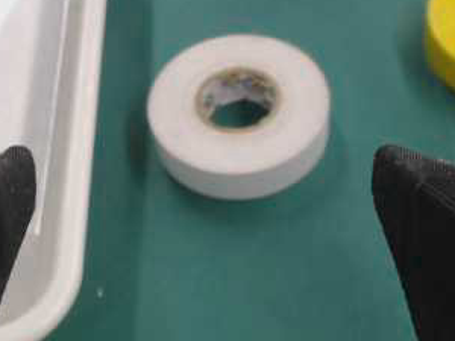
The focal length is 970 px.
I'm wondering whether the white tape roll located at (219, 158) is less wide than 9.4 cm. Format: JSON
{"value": true}
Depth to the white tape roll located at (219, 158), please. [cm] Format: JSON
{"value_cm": 38.5}
